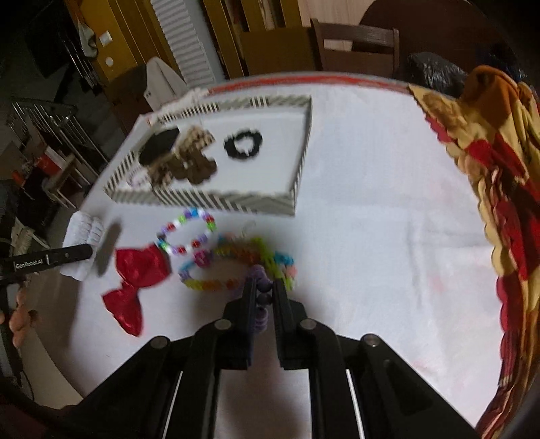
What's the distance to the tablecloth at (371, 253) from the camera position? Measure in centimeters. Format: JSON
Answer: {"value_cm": 18}
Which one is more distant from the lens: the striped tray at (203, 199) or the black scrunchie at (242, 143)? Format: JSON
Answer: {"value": "black scrunchie"}
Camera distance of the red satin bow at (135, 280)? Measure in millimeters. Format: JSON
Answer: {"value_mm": 201}
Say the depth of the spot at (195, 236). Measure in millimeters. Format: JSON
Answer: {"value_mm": 230}
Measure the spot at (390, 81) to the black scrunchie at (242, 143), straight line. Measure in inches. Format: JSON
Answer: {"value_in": 19}
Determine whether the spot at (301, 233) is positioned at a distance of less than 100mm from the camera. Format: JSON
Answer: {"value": false}
